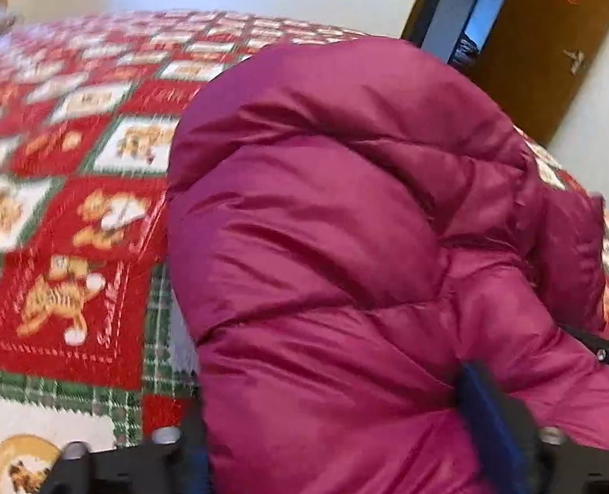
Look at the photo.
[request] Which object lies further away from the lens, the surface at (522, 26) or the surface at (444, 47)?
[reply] surface at (444, 47)
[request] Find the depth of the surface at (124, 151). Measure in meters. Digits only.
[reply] 0.24
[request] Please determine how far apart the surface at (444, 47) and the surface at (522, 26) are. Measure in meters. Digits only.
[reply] 1.95
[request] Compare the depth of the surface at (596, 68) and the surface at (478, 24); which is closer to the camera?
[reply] surface at (596, 68)
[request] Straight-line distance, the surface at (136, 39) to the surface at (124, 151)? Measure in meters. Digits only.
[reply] 0.49
